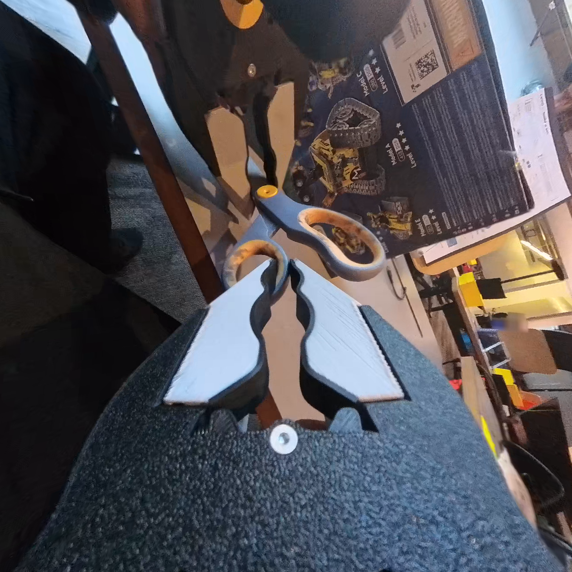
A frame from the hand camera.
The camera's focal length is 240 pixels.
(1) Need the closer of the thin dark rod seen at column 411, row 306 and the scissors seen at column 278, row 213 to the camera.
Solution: The scissors
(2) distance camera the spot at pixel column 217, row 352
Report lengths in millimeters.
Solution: 76mm
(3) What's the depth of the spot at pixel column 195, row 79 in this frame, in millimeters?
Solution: 127mm
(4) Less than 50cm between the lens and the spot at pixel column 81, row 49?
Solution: No
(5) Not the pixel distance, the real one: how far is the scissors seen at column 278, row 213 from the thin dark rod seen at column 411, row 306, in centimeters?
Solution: 65.3cm
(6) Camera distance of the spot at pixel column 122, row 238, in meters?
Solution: 0.739m
